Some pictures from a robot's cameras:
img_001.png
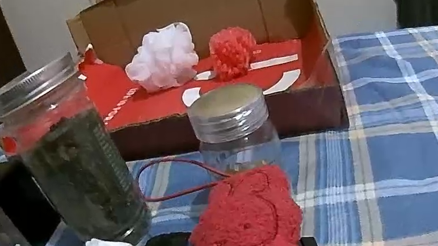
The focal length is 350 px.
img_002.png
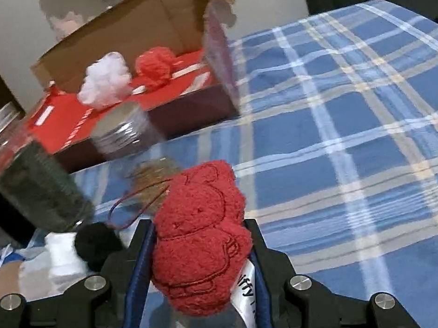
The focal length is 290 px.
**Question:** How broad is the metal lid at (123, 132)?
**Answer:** about 40 mm

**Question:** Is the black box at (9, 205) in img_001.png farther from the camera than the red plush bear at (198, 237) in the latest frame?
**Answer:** yes

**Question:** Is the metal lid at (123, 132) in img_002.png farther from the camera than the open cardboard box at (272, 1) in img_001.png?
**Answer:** no

